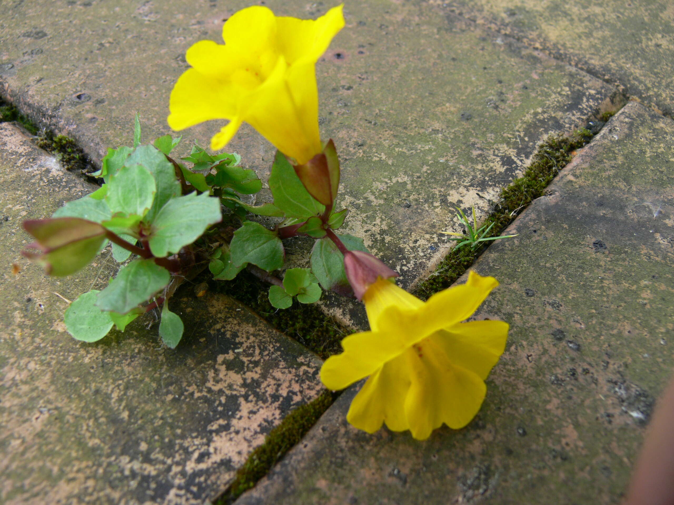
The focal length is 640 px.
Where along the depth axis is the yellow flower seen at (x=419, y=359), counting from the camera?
It's about 11.8 cm away.

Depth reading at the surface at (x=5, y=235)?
Maybe 16.2 cm.

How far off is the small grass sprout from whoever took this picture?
I'd estimate 15.8 cm.

